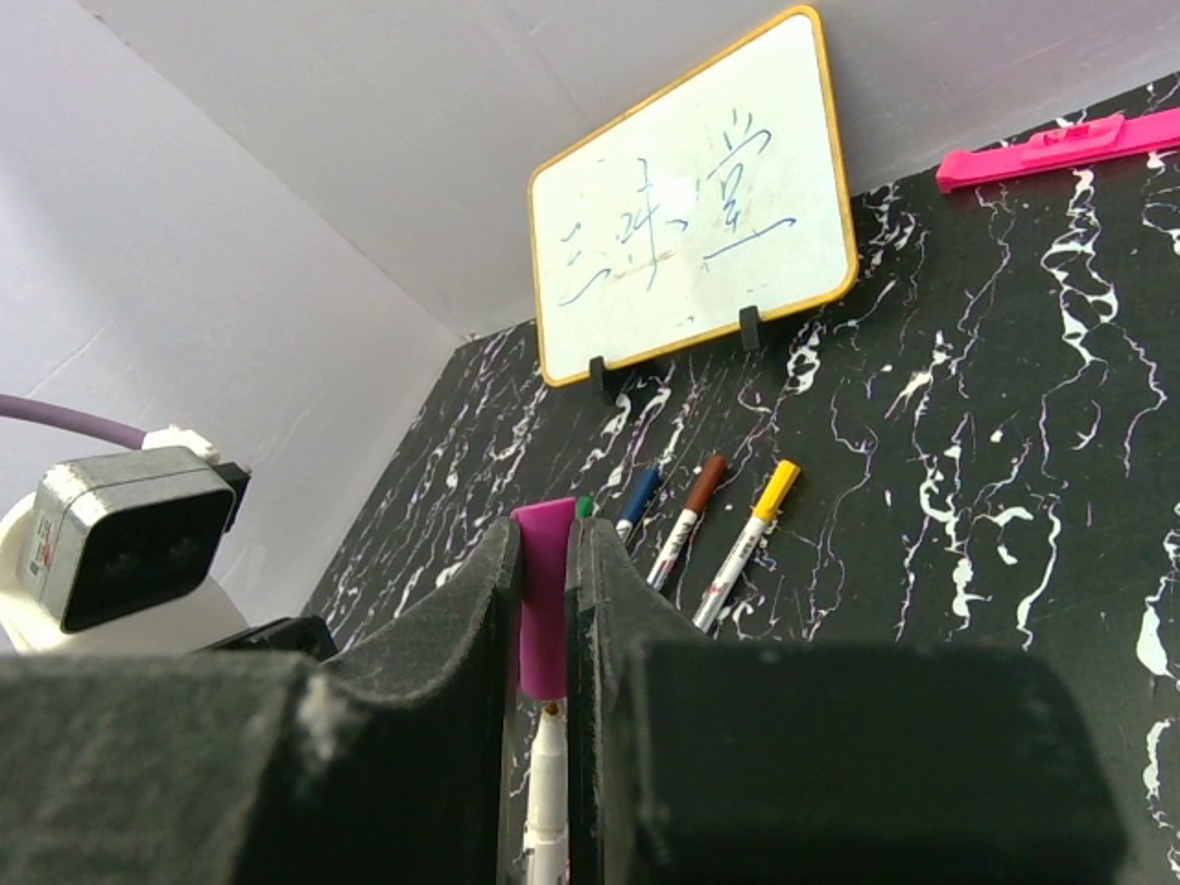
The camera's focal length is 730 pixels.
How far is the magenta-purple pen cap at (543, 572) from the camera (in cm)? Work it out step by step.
Real span ≈ 3.7 cm
Edges: (543, 502), (543, 699)
Apparent span = 699 - 502 = 197 px
Distance from the camera = focal length × real span / apparent span = 730 × 3.7 / 197 = 13.7 cm
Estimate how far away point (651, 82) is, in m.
0.588
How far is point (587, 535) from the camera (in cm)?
12.7
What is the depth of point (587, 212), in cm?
62.9
